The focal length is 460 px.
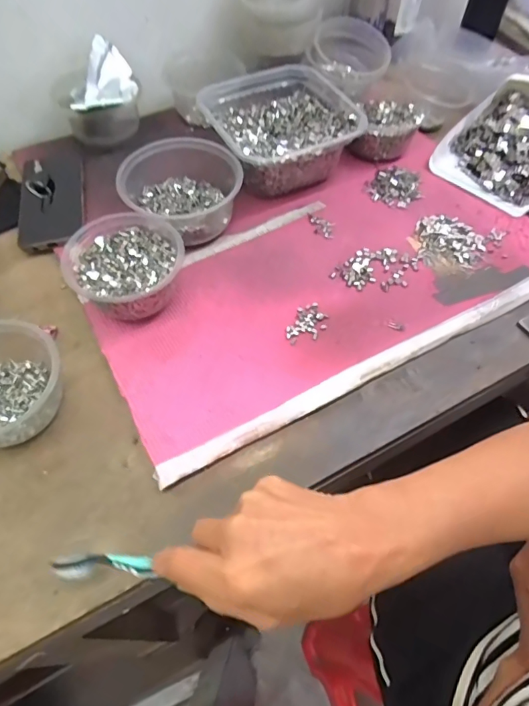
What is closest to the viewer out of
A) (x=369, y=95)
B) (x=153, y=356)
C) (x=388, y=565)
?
(x=388, y=565)

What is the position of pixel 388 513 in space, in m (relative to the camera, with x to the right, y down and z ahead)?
(0.070, 0.091, 0.258)

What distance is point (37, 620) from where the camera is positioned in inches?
13.46

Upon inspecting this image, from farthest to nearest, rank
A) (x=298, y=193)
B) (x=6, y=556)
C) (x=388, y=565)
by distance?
(x=298, y=193) → (x=6, y=556) → (x=388, y=565)

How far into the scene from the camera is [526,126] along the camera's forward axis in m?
0.586

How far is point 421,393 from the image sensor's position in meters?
0.446

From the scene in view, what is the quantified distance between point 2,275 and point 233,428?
33.4cm

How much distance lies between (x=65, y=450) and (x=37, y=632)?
5.46 inches

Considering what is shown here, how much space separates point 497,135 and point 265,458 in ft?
1.725

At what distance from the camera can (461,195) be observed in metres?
0.586

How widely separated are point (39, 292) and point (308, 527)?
1.360 feet

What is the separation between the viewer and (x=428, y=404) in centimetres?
44.0

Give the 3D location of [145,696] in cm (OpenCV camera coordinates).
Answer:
(-19.5, 56.2, 74.6)

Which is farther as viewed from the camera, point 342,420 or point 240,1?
point 240,1

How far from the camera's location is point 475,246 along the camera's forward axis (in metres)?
0.532

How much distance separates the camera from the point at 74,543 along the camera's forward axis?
368 mm

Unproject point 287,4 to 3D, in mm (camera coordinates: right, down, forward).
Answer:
(32, -483, 631)

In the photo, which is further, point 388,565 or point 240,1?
point 240,1

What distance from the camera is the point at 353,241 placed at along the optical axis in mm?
536

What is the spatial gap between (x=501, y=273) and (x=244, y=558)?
1.441 feet

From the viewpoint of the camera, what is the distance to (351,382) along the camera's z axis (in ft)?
1.452

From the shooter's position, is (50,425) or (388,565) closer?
(388,565)

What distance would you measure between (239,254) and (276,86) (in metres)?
0.275
